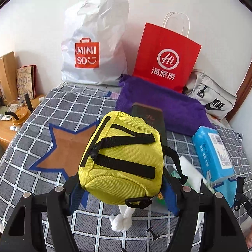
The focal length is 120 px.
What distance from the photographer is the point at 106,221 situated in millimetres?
146

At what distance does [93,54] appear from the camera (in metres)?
0.307

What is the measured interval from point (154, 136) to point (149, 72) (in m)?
0.385

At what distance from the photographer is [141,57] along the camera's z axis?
1.300 feet

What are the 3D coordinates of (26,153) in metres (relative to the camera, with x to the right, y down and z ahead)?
(-0.210, 0.053, 0.181)

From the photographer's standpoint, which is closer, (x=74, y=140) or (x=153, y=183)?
(x=153, y=183)

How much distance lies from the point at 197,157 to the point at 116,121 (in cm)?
27.9

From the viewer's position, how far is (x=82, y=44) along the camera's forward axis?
28.6 cm

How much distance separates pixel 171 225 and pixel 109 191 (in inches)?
7.36

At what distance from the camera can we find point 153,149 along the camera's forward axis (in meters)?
0.112

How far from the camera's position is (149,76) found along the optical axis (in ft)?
1.462

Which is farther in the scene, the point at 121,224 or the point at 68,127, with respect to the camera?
the point at 68,127

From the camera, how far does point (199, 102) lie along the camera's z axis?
1.518 feet

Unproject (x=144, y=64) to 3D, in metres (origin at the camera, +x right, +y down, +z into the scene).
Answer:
(0.069, -0.237, 0.413)

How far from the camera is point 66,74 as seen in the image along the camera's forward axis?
0.393m

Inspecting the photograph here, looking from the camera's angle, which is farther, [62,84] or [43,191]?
[62,84]

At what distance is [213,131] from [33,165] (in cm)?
47.2
